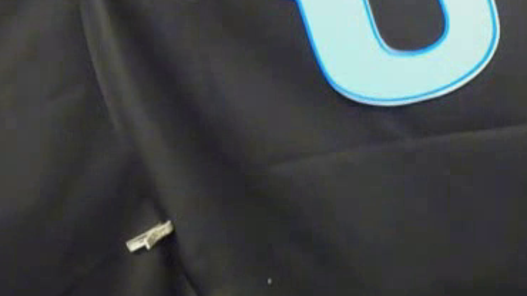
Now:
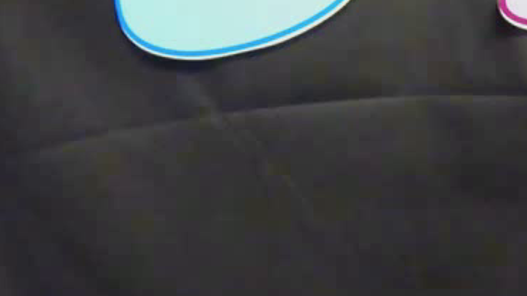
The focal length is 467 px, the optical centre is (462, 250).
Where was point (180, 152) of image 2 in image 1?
[387, 167]
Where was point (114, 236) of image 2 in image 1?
[337, 223]
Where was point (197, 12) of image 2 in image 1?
[384, 71]
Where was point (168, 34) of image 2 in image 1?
[367, 87]
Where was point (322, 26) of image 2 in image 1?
[475, 78]
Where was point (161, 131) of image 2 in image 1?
[371, 153]
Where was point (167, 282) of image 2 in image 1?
[379, 253]
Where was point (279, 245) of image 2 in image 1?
[461, 226]
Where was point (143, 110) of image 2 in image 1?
[355, 138]
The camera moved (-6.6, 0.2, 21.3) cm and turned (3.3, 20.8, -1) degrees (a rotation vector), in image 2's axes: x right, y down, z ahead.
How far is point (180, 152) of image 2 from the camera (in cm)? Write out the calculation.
In image 1: (387, 167)
Lens distortion: too large to triangulate
Depth: about 40.0 cm
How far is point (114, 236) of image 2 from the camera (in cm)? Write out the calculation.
In image 1: (337, 223)
Lens distortion: too large to triangulate
Depth: about 43.4 cm
